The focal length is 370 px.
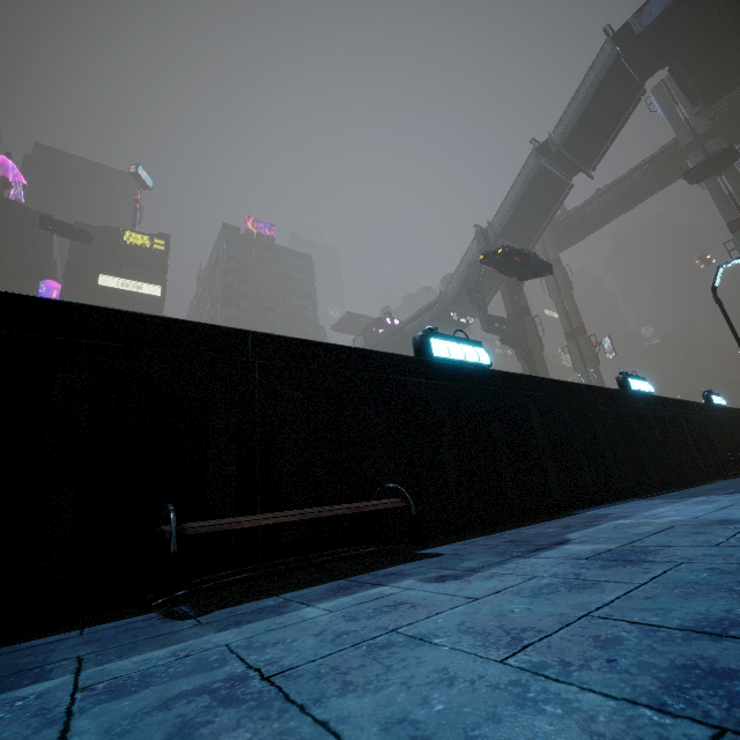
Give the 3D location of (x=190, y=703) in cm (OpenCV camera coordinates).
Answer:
(-43, 79, 88)

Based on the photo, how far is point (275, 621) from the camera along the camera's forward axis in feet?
4.87

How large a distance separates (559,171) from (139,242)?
2243 inches

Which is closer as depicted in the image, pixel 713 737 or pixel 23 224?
pixel 713 737

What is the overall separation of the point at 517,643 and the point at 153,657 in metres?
1.17

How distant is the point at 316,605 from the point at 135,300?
63420 millimetres

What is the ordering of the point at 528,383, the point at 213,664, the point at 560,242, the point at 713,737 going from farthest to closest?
the point at 560,242, the point at 528,383, the point at 213,664, the point at 713,737

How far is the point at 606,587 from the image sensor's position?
1.36 meters

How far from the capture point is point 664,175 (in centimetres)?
3884

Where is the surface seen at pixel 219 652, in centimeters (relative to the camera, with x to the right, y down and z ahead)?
(-49, 92, 120)

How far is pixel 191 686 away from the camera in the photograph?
0.97 meters

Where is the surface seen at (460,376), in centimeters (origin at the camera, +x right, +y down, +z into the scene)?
(118, 8, 481)

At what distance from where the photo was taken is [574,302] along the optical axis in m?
41.5

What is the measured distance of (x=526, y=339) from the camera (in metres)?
33.4

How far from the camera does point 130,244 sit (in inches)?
2180

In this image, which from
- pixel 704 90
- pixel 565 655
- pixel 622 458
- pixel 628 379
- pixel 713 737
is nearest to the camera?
pixel 713 737

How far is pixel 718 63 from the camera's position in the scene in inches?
1008

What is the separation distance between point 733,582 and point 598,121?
35.6 meters

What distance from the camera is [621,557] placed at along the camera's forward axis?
5.97ft

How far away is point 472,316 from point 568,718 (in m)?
37.6

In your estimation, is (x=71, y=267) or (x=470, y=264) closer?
(x=470, y=264)

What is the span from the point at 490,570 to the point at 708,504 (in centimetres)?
325

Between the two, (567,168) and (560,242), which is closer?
(567,168)
